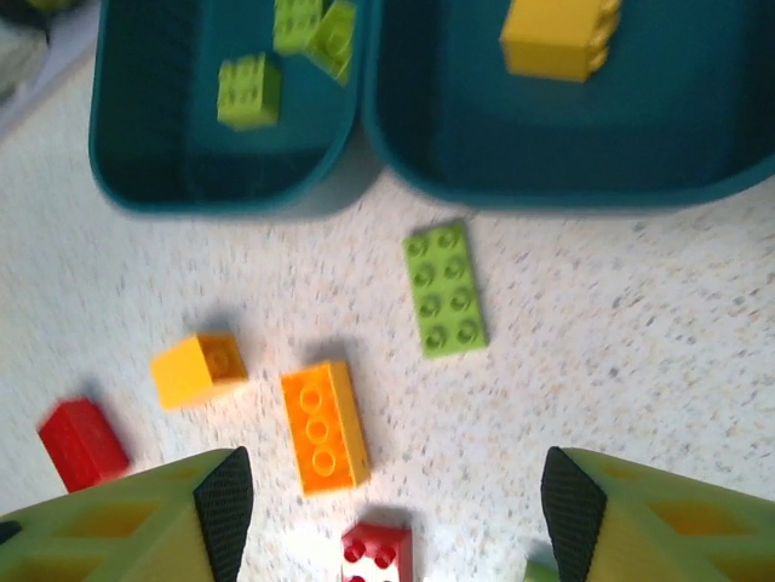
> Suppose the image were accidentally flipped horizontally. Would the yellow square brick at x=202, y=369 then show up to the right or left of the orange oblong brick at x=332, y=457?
right
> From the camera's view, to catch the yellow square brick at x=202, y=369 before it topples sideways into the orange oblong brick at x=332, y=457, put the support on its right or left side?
right
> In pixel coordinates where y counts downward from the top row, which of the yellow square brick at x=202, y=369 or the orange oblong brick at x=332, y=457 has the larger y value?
the orange oblong brick
